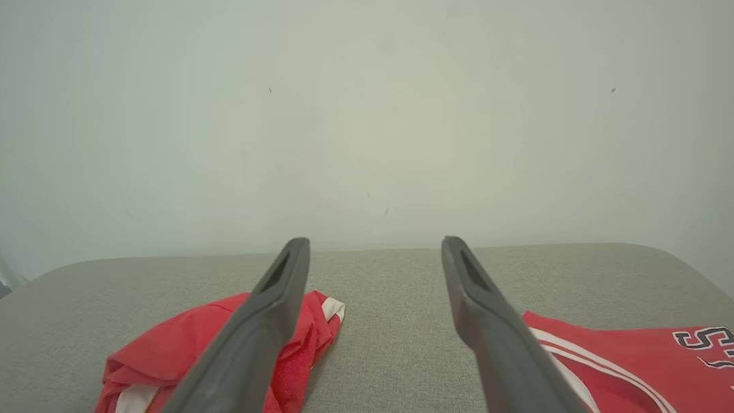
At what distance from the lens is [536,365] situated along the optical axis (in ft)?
0.214

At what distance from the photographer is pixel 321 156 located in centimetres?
61.5

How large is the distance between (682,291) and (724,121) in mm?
335

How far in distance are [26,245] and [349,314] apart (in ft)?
3.115

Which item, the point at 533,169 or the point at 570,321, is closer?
the point at 570,321

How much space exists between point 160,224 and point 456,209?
2.056ft

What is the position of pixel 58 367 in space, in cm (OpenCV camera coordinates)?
(-32.2, 16.8, 34.6)

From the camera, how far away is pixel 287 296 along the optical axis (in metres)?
0.085

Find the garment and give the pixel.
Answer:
(177, 368)

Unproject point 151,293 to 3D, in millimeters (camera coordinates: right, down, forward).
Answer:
(-289, 117, 455)

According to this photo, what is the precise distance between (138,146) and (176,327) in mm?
535

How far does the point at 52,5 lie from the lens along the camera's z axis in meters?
0.585

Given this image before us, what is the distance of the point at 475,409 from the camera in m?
0.254

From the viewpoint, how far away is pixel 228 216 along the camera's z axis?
700mm

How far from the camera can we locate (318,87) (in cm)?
56.8

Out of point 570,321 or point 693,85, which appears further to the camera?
point 693,85

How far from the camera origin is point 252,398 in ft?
0.216

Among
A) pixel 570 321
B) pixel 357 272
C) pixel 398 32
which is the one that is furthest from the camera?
pixel 398 32
